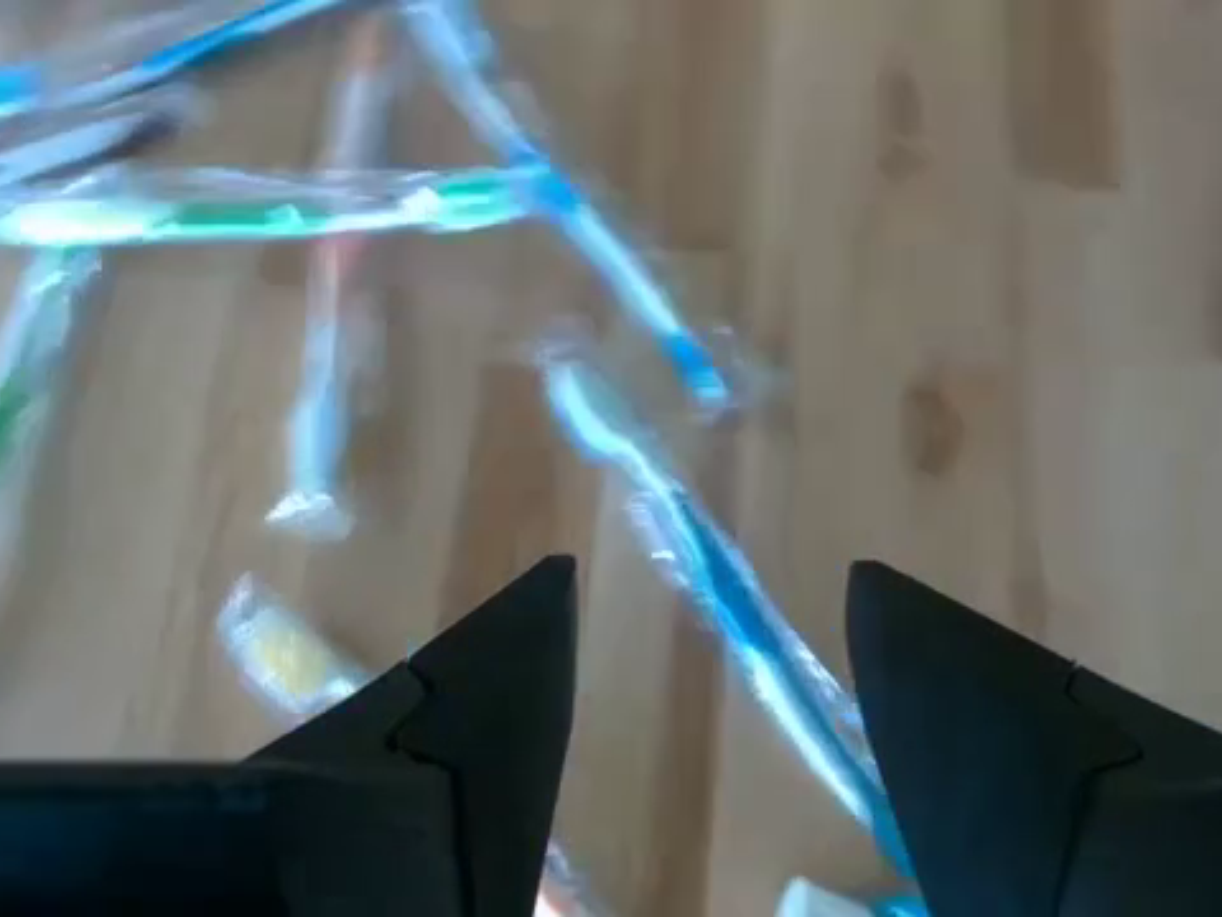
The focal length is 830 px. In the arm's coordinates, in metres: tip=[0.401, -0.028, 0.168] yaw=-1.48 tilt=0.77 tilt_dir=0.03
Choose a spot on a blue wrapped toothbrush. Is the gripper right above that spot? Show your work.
Blue wrapped toothbrush: at (709, 574)
Going straight down, the gripper lands at: (647, 732)
Error right in the picture ≈ 0.019 m
Error up in the picture ≈ 0.045 m
Picture right, in the arm's axes = (cos(yaw), sin(yaw)) = (cos(-1.48), sin(-1.48)) = (0.091, -0.996)
Picture up, in the arm's axes = (-sin(yaw), cos(yaw)) = (0.996, 0.091)
Move = error right × picture right + error up × picture up = 0.019 × (0.091, -0.996) + 0.045 × (0.996, 0.091) = (0.047, -0.015) m
New position = tip + move = (0.401, -0.028) + (0.047, -0.015) = (0.448, -0.043) m
Length of the move = √(0.047² + (-0.015)²) = 0.049 m
Lined up (within 0.02 m)? 0.049 ≥ 0.02, so no
